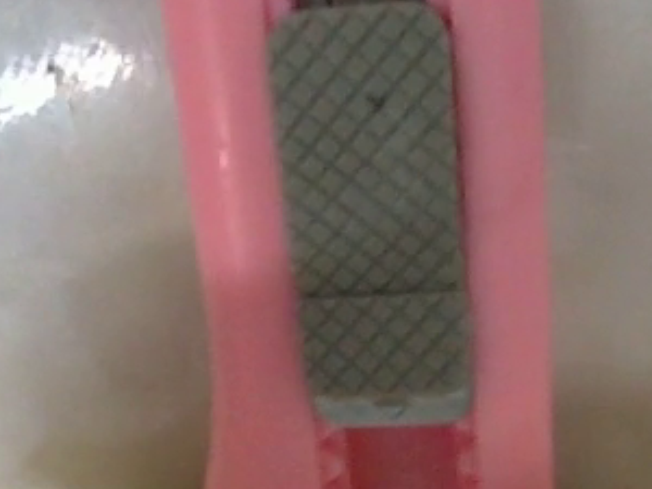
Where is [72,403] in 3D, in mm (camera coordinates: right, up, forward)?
(-25, -16, 88)

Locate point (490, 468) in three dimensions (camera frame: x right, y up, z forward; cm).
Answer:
(1.4, -2.0, 7.4)

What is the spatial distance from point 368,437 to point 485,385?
16 mm

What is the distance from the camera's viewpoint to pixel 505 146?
0.065 m

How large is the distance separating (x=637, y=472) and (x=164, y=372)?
0.050 meters

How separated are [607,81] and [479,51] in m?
0.017

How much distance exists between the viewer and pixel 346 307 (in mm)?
69

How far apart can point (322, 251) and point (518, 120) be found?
1.8cm

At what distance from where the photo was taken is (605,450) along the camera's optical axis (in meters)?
0.087

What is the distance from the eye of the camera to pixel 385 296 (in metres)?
0.068

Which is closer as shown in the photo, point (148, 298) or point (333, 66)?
point (333, 66)

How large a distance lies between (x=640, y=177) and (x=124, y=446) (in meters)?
0.058

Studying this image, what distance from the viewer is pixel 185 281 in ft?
0.271

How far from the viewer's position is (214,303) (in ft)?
0.233

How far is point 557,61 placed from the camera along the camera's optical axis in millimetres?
73

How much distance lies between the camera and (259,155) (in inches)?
2.61

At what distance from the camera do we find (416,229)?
6.6 cm

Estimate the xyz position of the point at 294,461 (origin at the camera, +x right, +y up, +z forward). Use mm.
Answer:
(-3, -19, 75)
